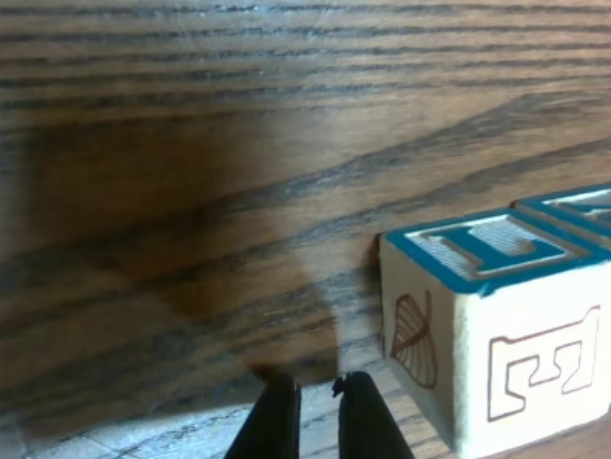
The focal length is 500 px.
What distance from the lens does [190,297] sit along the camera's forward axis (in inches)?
3.55

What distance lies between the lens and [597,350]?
0.254ft

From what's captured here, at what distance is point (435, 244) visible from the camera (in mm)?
87

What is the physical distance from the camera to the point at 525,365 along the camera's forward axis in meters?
0.074

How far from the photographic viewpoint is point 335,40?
84 millimetres

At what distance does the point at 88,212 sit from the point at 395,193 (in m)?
0.054

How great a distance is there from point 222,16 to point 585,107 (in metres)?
0.074

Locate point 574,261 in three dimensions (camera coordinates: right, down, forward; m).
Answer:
(0.041, 0.005, 0.075)

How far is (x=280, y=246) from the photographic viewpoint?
0.092m

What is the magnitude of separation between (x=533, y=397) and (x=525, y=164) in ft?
0.154

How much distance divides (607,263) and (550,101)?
1.53 inches

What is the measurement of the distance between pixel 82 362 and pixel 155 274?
20 mm

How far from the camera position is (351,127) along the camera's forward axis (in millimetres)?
89

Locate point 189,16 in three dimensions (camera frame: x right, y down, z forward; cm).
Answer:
(-1.8, -3.3, 7.7)

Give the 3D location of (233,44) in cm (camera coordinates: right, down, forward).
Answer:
(-1.1, -3.0, 8.0)

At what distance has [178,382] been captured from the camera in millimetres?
95

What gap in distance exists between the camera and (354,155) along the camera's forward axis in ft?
0.297

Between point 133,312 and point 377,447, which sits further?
point 133,312

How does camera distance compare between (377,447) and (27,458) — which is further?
(27,458)

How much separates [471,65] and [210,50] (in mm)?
47
